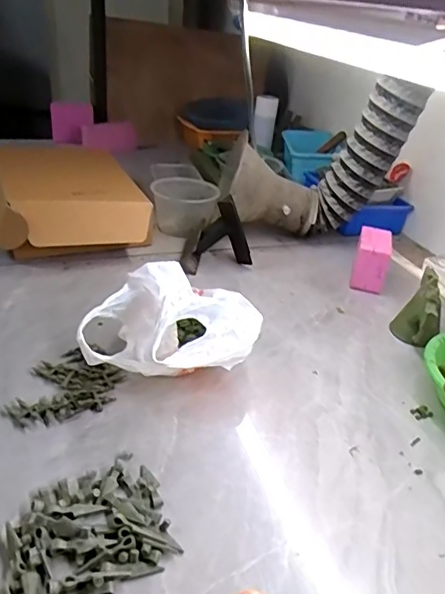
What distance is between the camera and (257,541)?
47.7cm

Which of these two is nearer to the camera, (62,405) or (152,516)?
(152,516)

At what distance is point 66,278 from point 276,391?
436 millimetres

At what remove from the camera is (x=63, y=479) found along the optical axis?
20.15 inches

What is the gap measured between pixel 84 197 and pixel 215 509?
650 mm

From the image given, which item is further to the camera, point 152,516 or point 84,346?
point 84,346

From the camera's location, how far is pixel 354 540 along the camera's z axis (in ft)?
1.604

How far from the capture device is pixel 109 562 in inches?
17.31

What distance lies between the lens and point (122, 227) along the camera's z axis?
3.269 feet

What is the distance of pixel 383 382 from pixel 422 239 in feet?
1.959

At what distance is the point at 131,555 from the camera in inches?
17.49

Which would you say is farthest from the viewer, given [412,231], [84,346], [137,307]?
[412,231]

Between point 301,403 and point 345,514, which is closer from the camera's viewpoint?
point 345,514

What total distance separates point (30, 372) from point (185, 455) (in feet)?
0.787

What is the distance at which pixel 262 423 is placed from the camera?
2.017ft

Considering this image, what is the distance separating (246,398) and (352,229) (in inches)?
23.92

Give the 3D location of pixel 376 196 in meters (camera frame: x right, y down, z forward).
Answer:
(0.347, -0.226, 1.114)

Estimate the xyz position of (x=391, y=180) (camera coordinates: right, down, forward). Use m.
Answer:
(0.389, -0.267, 1.138)

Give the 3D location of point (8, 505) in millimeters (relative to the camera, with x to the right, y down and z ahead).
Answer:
(-206, 201, 480)

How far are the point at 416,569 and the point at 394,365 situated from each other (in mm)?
338

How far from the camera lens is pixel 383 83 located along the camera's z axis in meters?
0.882

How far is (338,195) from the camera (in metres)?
1.007

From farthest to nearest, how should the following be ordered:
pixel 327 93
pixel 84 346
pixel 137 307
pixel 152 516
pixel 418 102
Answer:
pixel 327 93
pixel 418 102
pixel 137 307
pixel 84 346
pixel 152 516
